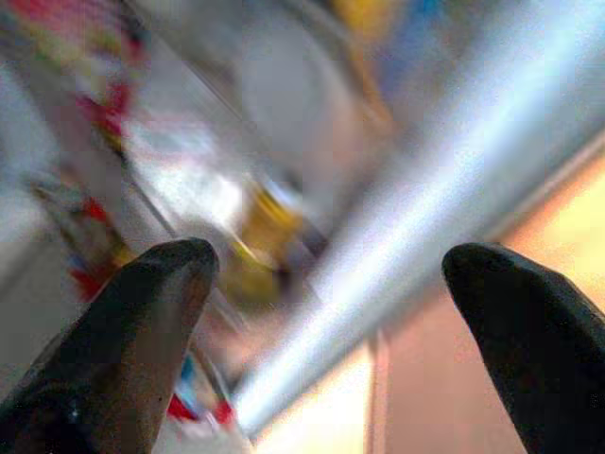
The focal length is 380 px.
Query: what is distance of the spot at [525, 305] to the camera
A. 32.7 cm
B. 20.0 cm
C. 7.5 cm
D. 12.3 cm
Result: C
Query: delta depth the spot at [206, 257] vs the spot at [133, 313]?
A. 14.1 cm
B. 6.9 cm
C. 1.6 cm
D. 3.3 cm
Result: D
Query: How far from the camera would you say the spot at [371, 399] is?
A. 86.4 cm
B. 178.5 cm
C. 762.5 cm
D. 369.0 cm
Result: A
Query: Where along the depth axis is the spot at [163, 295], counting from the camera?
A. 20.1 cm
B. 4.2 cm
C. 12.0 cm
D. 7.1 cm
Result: D
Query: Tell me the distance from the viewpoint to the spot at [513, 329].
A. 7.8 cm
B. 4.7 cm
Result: A
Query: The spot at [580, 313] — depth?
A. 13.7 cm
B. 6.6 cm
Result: B
